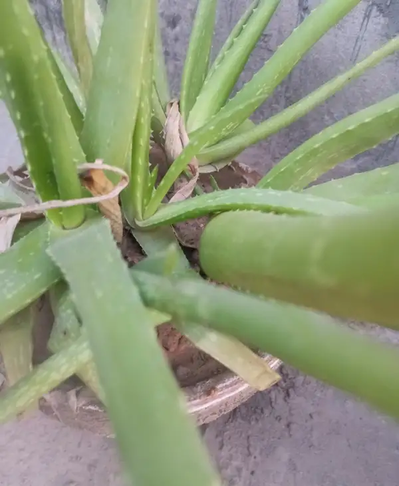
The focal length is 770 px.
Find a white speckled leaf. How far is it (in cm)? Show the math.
Pixel: (246, 203)
Opposite edges: (136, 223), (358, 207)
Size in pixels = √((358 − 136)² + (223 − 207)²) = 223 px
Physical size ≈ 21.5 cm
Distance = focal length × physical size / size in pixels = 770 × 21.5 / 223 = 74.2 cm
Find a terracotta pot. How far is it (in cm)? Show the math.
Pixel: (196, 395)
Opposite edges: (46, 413), (278, 365)
Size in pixels = √((278 − 46)² + (413 − 365)²) = 237 px
Physical size ≈ 26.3 cm
Distance = focal length × physical size / size in pixels = 770 × 26.3 / 237 = 85.4 cm
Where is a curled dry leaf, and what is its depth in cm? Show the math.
Pixel: (175, 150)
Opposite edges: (171, 101), (186, 198)
Size in pixels = √((186 − 171)² + (198 − 101)²) = 98 px
Physical size ≈ 11.2 cm
Distance = focal length × physical size / size in pixels = 770 × 11.2 / 98 = 88.0 cm
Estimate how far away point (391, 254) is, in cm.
49.1
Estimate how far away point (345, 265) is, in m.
0.511
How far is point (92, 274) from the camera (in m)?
0.629
